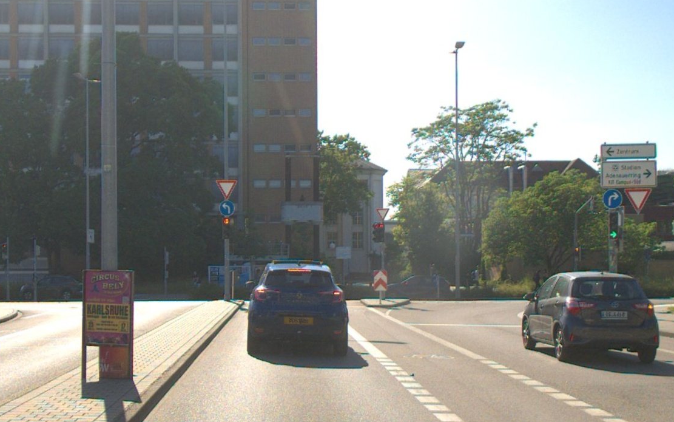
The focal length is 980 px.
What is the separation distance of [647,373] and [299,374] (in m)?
5.51

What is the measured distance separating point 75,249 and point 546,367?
6320 cm

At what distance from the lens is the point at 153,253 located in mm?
76158

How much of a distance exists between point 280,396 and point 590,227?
57.8 m

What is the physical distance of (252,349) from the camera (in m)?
16.8

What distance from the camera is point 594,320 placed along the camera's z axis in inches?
652

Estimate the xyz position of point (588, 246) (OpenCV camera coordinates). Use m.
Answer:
(17.02, 2.34, 67.35)

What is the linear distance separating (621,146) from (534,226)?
37.0 metres

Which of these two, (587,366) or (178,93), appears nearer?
(587,366)

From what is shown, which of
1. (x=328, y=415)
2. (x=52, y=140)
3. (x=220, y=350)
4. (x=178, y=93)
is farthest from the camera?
(x=178, y=93)

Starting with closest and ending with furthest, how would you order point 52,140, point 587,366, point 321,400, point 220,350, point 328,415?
point 328,415 → point 321,400 → point 587,366 → point 220,350 → point 52,140

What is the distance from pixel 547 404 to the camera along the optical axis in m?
11.6

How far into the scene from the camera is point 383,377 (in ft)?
45.5

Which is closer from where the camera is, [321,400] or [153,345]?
[321,400]

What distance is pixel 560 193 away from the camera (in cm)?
6951

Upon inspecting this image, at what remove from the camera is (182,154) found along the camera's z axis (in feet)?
255

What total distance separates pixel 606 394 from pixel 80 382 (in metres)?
6.58

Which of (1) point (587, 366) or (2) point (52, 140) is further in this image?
(2) point (52, 140)

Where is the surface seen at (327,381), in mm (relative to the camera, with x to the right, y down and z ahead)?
(-121, 2204, 13244)

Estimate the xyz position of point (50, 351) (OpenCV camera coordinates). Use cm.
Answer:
(-518, 240, 1737)

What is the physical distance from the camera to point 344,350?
17.0 meters

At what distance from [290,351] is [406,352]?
2.20 metres

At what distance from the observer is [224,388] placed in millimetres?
12131
